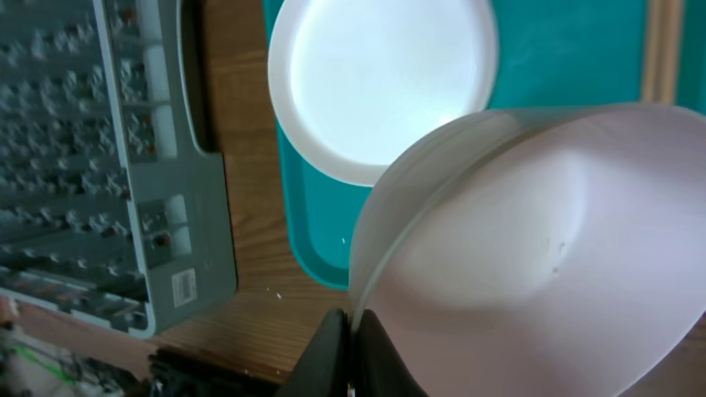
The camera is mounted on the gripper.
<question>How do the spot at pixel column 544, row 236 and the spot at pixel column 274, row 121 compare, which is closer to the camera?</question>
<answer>Should be the spot at pixel column 544, row 236.</answer>
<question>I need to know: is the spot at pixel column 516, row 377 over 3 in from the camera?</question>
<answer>Yes</answer>
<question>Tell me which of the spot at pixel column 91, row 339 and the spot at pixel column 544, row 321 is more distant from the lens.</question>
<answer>The farther one is the spot at pixel column 91, row 339.</answer>
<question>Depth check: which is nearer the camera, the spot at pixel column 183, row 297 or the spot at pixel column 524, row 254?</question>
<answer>Looks like the spot at pixel column 524, row 254.</answer>
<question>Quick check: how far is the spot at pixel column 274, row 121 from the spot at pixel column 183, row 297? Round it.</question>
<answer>About 8 in.</answer>
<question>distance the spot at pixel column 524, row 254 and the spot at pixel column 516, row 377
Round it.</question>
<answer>About 2 in apart.</answer>
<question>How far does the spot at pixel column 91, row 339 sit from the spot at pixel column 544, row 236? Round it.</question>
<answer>~28 in</answer>
